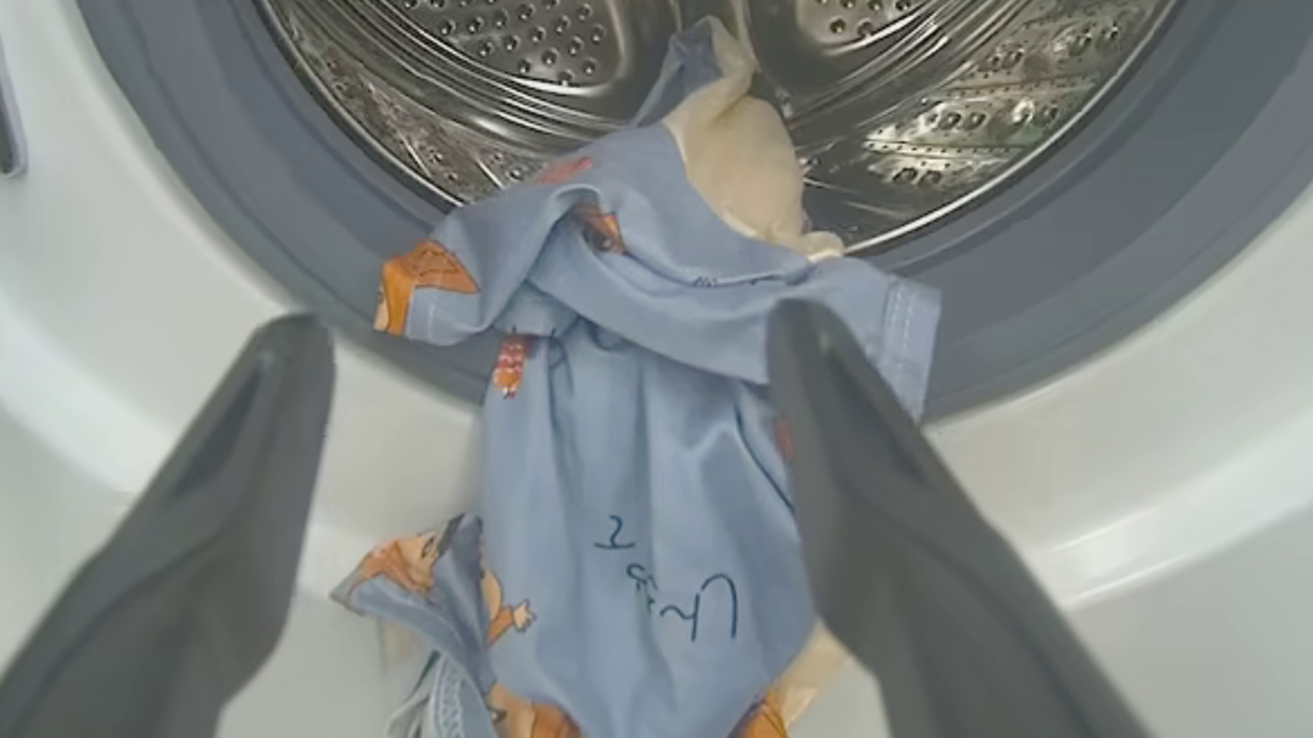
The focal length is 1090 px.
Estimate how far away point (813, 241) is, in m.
0.331
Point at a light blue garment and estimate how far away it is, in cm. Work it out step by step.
Location: (634, 528)
Edges: (436, 233), (795, 655)
Size in the image = √((795 − 436)² + (655 − 233)²) = 554 px
True size ≈ 15.3 cm
Depth = focal length × true size / size in the image = 1090 × 15.3 / 554 = 30.1 cm
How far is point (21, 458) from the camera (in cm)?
31.6
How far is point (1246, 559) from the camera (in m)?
0.336
